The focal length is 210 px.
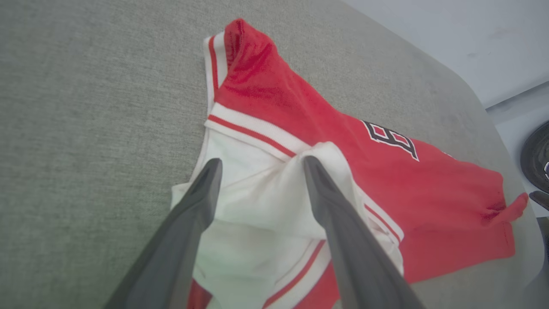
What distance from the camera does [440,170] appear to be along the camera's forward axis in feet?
0.801

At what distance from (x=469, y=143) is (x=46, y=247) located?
0.487 metres

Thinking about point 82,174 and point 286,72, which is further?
point 286,72

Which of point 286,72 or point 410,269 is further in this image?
point 410,269

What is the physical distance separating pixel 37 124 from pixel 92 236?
6.4cm

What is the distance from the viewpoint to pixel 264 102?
0.150m

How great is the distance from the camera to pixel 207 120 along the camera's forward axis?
141mm

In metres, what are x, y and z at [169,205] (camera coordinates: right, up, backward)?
(-0.058, -0.033, -0.117)

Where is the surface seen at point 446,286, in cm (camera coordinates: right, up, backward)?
(18.0, -14.5, -20.9)

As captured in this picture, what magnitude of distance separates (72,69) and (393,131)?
282 millimetres

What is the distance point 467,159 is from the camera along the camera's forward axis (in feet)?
0.997

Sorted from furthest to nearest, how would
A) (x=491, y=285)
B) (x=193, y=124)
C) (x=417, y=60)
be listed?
(x=417, y=60) > (x=491, y=285) > (x=193, y=124)

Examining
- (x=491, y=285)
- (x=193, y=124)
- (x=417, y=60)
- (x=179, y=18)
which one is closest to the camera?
(x=193, y=124)

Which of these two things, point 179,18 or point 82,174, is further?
point 179,18

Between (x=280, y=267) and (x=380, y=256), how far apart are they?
0.079 m

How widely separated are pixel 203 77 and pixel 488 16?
0.866 metres

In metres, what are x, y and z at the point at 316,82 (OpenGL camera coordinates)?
(0.043, 0.065, -0.211)

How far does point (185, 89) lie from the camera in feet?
0.476

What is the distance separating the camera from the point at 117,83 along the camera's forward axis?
0.127m

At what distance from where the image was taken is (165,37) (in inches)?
6.06

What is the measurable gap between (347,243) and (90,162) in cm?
12.7

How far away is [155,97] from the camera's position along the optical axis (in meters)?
0.134

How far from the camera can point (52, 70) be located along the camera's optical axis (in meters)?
0.114
